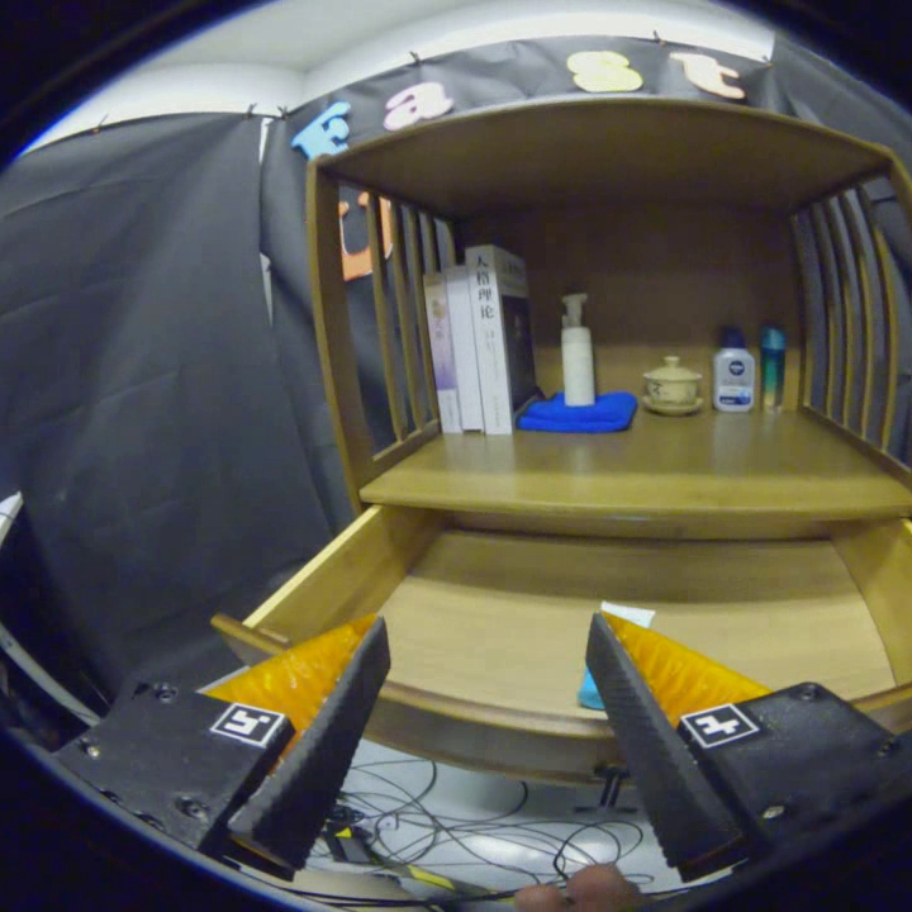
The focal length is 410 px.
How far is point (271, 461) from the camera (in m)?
1.024
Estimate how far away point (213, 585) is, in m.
0.851
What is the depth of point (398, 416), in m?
0.443
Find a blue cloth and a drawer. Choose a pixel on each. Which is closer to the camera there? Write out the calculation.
Blue cloth: at (550, 416), depth ≈ 50.2 cm
Drawer: at (442, 568), depth ≈ 42.1 cm
Comparison: 42.1 < 50.2
Answer: drawer
